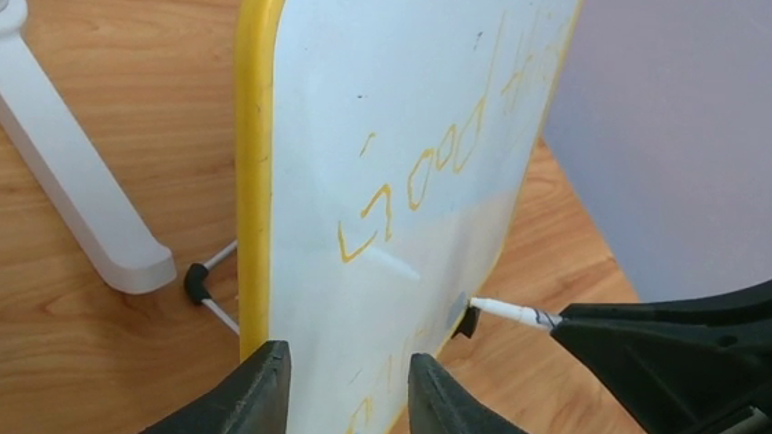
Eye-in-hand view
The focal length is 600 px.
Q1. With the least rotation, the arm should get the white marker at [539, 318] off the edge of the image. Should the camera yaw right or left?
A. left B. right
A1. A

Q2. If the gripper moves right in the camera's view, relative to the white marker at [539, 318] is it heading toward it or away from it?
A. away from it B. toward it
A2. B

